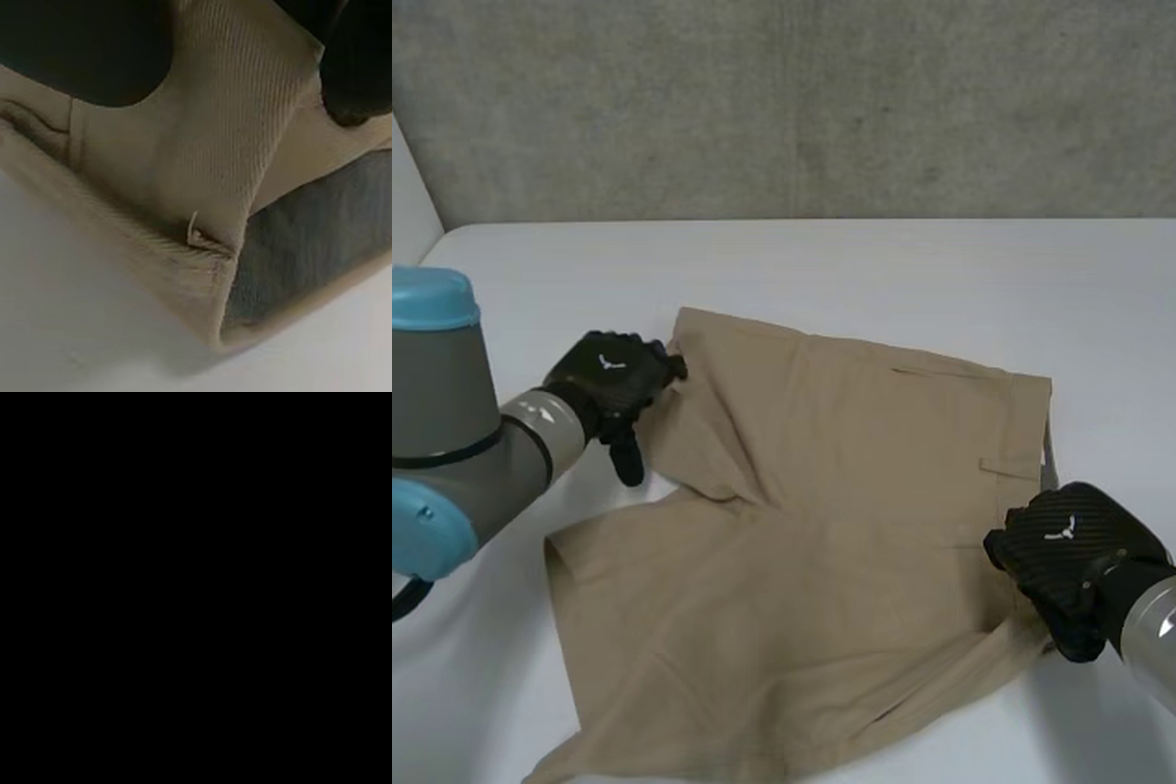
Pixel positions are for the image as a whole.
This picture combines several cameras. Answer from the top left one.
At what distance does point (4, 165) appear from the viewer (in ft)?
0.56

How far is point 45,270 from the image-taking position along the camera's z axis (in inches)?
6.57

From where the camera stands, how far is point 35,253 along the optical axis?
16.8cm

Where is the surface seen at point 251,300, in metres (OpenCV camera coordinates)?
(0.014, 0.026, 0.185)

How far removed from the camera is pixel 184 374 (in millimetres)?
171

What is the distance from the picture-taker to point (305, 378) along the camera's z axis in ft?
0.60

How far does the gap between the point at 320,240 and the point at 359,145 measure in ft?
0.12

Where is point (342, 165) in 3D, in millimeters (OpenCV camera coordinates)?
(43, -9, 214)

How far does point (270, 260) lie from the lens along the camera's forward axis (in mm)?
192

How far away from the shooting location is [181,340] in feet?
0.57

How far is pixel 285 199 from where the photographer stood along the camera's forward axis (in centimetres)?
20.2
